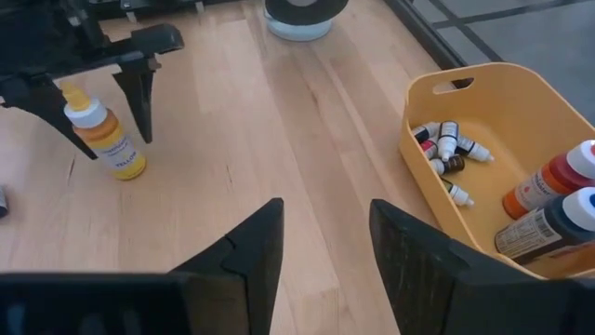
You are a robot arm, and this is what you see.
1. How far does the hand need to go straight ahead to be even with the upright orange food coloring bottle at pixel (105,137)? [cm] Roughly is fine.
16 cm more.
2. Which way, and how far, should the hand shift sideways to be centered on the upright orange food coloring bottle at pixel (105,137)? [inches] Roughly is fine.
For the upright orange food coloring bottle at pixel (105,137): 7 in to the left.
